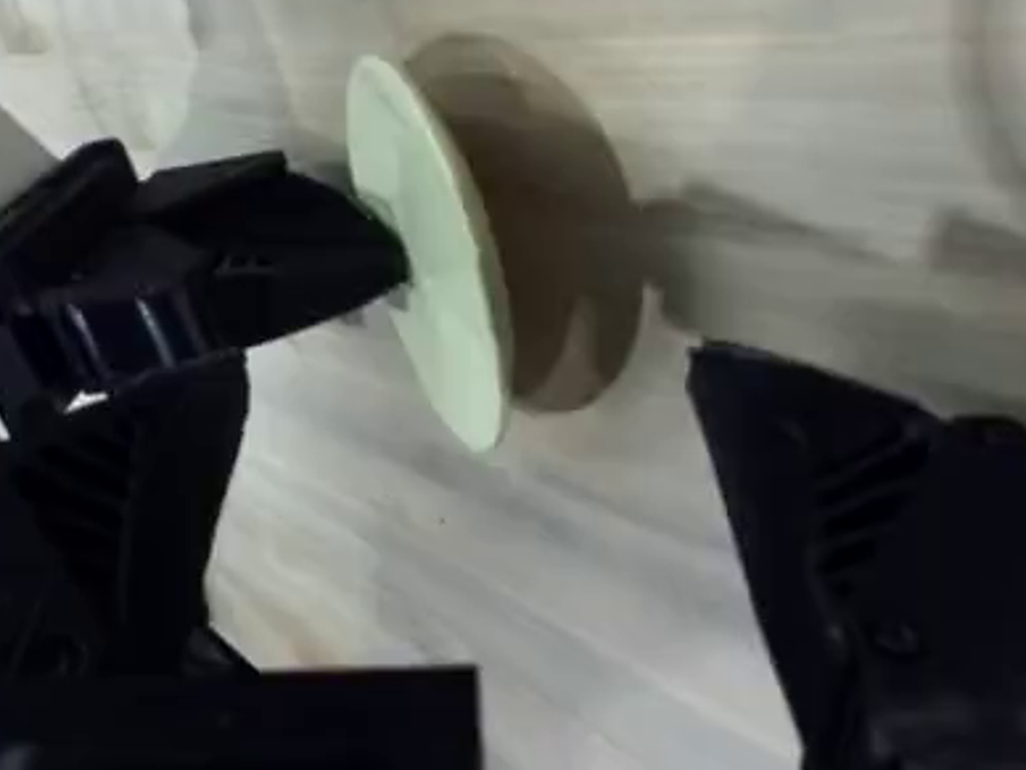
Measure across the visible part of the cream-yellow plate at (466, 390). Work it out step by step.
Real span ≈ 10.5 cm
Edge pixels: (382, 62), (491, 449)
Span in pixels = √((491 - 382)² + (449 - 62)²) = 402 px
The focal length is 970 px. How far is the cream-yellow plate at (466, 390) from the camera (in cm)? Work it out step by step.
Distance from the camera = focal length · real span / span in pixels = 970 · 10.5 / 402 = 25.3 cm
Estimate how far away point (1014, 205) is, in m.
0.17
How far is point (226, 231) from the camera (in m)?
0.30
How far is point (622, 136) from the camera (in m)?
0.24
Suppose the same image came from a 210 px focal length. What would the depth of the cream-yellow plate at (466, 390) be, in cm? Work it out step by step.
Distance from the camera = focal length · real span / span in pixels = 210 · 10.5 / 402 = 5.5 cm
